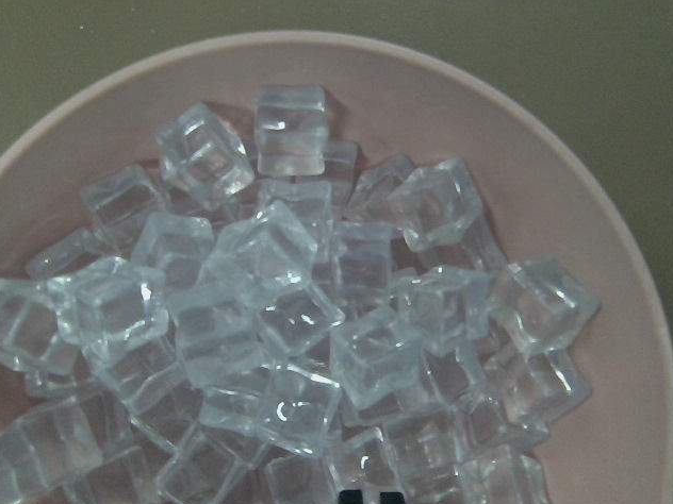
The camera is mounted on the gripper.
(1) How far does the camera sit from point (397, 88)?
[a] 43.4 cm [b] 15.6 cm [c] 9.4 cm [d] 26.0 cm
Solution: b
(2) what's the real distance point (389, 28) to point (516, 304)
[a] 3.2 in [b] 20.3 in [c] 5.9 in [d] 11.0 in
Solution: c
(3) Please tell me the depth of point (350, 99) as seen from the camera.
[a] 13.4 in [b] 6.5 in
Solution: b
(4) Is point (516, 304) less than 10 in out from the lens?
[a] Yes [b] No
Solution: a
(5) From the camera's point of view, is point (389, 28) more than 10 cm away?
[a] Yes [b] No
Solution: a
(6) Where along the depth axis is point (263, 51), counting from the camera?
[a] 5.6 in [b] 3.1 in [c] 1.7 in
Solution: a
